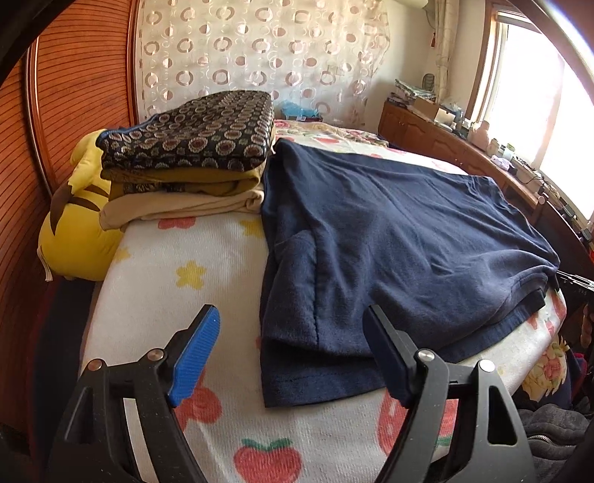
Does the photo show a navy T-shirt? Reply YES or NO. YES
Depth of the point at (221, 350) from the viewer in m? 0.118 m
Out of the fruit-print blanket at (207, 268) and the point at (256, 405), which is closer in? the point at (256, 405)
